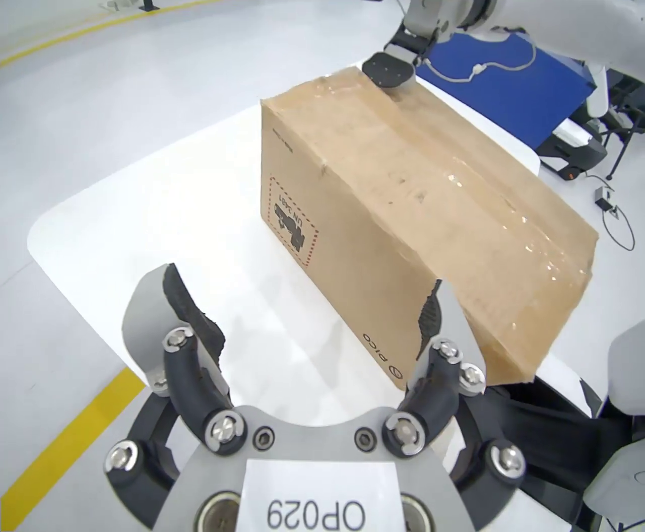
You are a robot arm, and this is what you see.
the point at 516,515 depth estimate ... 491 millimeters.
the point at 200,110 camera range ... 1415 millimeters.
greater camera distance (the point at 113,72, the point at 453,129) ... The point at 113,72.
the point at 359,235 or the point at 240,234 nearer camera ... The point at 359,235.
depth reading for the point at 280,179 ... 256 millimeters.
